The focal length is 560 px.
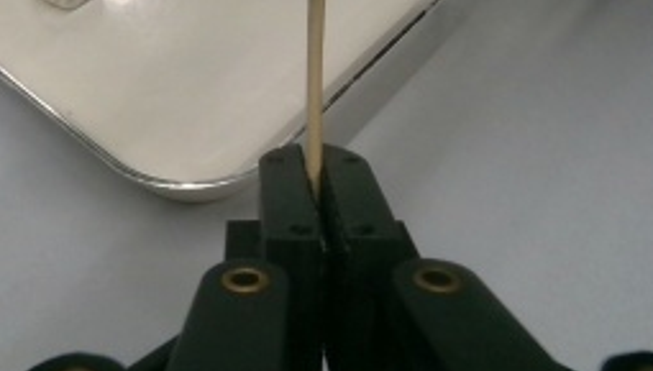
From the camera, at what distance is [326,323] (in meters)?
0.08

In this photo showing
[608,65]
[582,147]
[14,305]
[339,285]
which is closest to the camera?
[339,285]

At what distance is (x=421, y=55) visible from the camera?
194mm

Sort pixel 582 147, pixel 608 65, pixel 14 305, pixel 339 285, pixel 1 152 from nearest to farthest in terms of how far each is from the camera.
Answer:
1. pixel 339 285
2. pixel 14 305
3. pixel 1 152
4. pixel 582 147
5. pixel 608 65

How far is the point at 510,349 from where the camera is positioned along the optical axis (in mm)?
61

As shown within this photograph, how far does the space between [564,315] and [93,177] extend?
12.9cm

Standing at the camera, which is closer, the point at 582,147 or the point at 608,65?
the point at 582,147

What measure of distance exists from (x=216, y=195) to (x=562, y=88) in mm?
122

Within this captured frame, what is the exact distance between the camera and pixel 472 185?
16.7 centimetres

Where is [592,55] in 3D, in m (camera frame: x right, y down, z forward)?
(0.091, -0.046, 0.203)

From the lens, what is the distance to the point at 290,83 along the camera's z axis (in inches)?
6.99

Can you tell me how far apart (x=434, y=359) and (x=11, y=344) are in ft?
0.35

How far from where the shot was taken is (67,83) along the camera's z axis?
16.6cm

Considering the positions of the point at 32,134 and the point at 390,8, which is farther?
the point at 390,8

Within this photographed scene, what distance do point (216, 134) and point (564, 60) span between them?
12.3 cm

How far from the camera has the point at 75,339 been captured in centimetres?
12.7

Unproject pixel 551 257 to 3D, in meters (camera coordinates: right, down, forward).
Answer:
(0.059, 0.019, 0.157)

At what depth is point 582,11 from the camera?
217mm

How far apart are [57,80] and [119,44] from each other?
2.4 cm

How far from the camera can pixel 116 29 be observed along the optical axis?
0.594ft

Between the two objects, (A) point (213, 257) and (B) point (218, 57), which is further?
(B) point (218, 57)

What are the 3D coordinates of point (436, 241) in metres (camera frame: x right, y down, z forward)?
(0.029, 0.015, 0.155)

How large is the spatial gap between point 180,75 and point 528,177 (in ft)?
0.36
